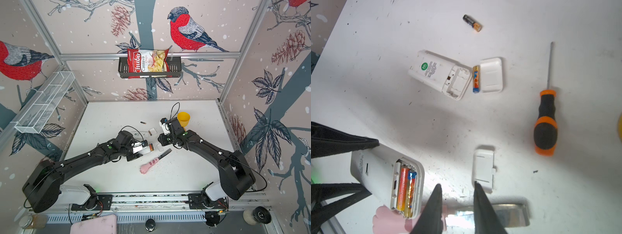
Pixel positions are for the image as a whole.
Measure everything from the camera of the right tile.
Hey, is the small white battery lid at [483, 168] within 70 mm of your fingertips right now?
No
